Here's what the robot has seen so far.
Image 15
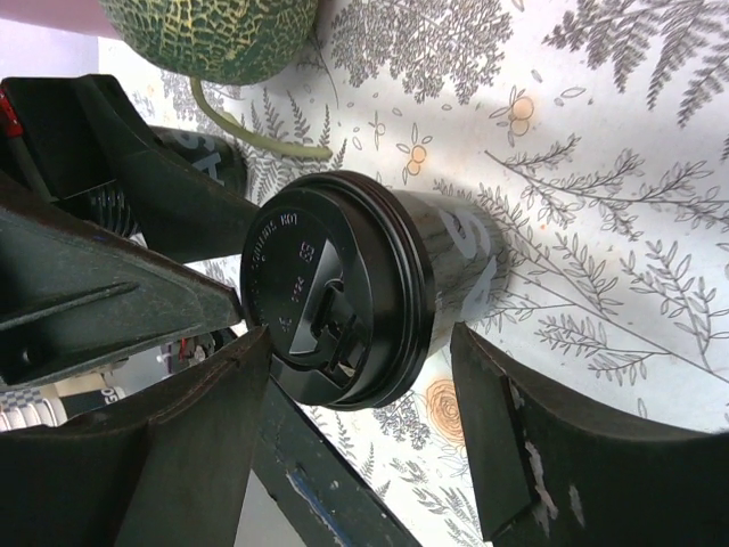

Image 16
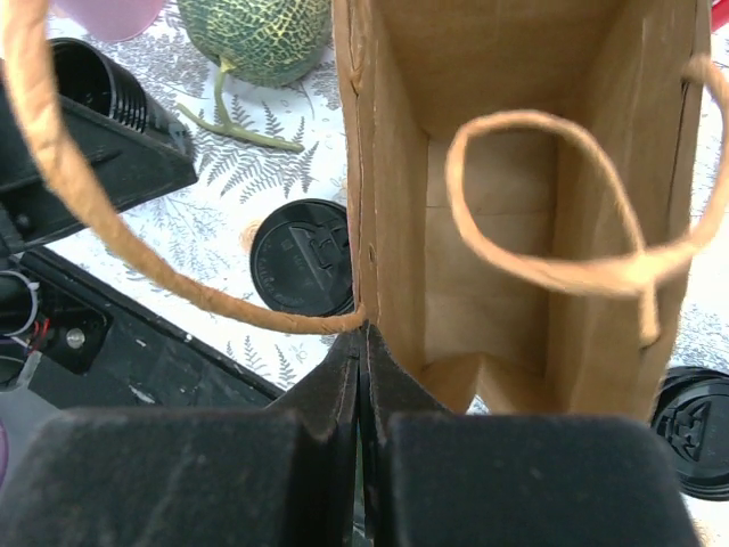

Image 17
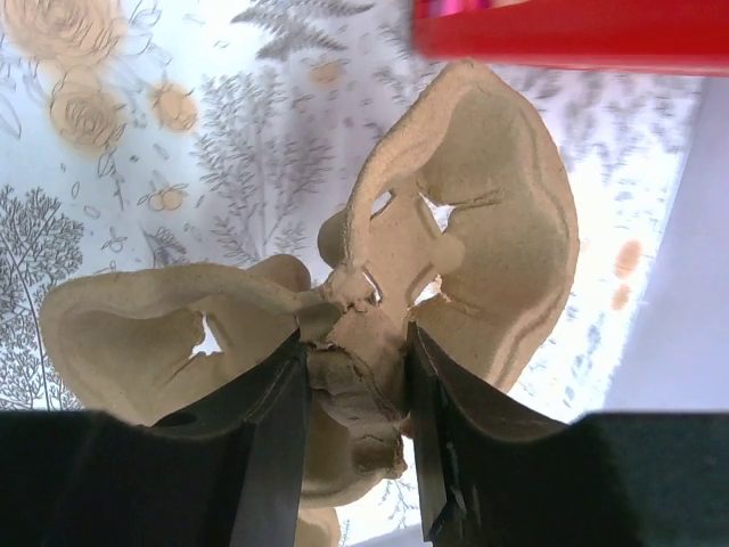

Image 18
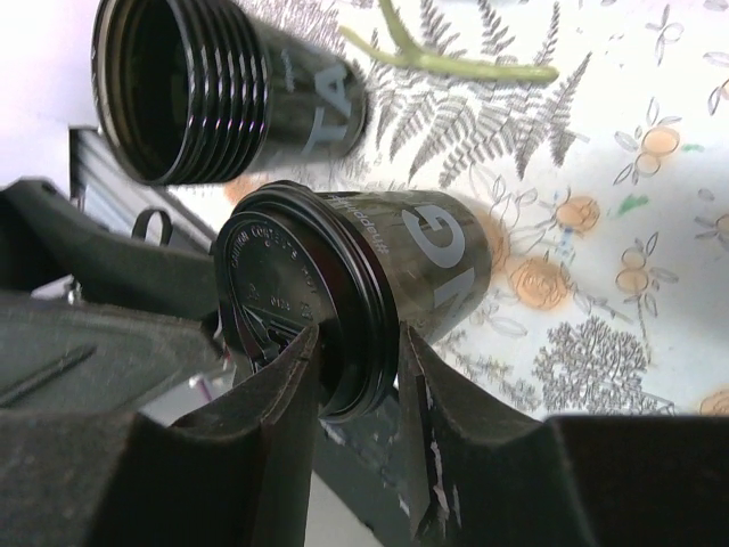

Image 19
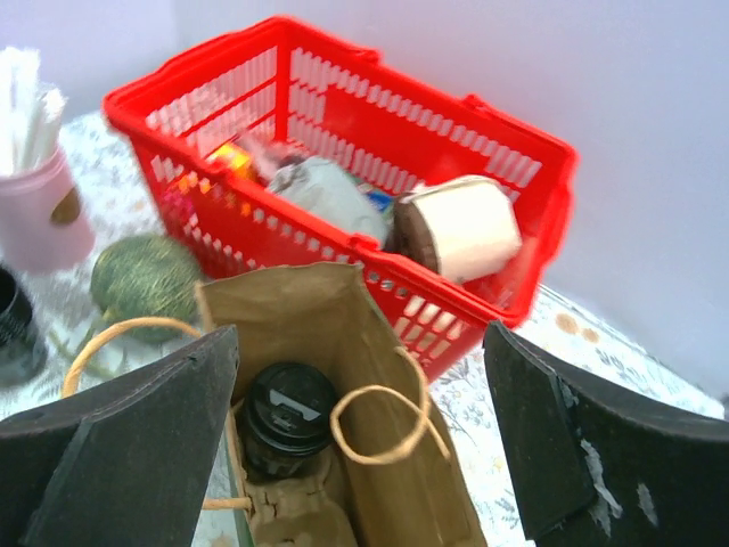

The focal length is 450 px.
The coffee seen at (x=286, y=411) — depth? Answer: approximately 391 millimeters
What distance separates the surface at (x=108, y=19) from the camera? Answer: approximately 755 millimeters
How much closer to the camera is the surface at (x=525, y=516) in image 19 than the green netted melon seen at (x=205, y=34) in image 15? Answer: 99 millimeters
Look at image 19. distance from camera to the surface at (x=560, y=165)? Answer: approximately 541 millimeters
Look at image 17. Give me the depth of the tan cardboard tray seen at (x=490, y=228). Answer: approximately 173 millimeters
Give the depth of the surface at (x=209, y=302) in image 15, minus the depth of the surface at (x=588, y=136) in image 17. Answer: -190 millimeters
